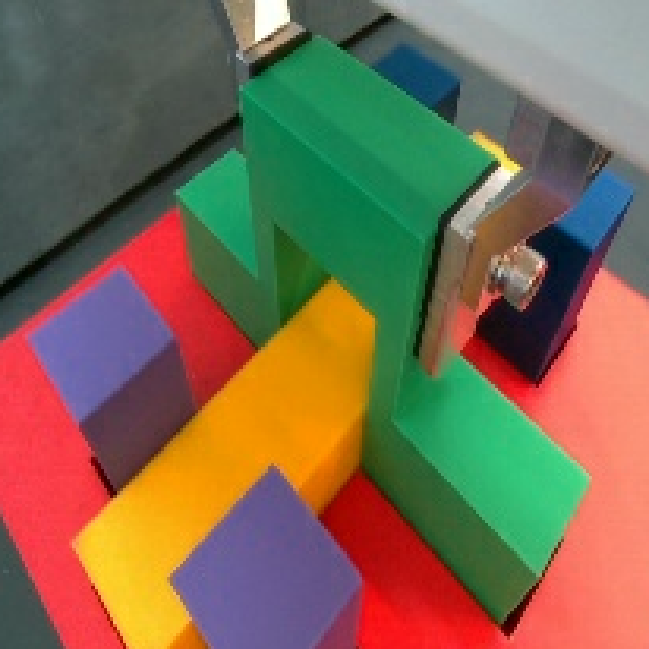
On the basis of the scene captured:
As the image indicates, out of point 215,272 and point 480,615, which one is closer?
point 480,615

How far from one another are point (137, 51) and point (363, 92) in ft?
0.80

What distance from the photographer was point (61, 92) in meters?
0.30

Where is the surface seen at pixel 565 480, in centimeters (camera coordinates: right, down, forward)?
(7.1, 3.4, 14.3)

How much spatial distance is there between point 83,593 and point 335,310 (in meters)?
0.11

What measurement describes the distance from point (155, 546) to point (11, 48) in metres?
0.26

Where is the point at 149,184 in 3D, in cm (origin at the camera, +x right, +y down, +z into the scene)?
(-11.9, -7.2, 33.9)

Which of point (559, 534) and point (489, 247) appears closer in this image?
point (489, 247)

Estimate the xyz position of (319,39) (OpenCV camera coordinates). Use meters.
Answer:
(-0.001, -0.064, 0.151)

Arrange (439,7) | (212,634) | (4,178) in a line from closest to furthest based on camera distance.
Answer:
(439,7)
(212,634)
(4,178)

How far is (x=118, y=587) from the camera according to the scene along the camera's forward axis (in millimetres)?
126

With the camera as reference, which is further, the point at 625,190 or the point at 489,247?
the point at 625,190

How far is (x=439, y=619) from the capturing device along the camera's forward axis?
0.15 metres

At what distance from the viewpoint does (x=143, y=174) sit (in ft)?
1.07

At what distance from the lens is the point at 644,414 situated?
185mm

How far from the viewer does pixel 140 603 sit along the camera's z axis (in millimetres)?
124

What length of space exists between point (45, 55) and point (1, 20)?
0.02 metres

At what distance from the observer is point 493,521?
135mm

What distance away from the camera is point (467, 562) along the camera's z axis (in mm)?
149

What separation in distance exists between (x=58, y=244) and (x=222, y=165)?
0.16 metres

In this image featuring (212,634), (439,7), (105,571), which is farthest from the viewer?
(105,571)

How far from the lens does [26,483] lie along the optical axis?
172 millimetres

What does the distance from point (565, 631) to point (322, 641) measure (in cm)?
9.2
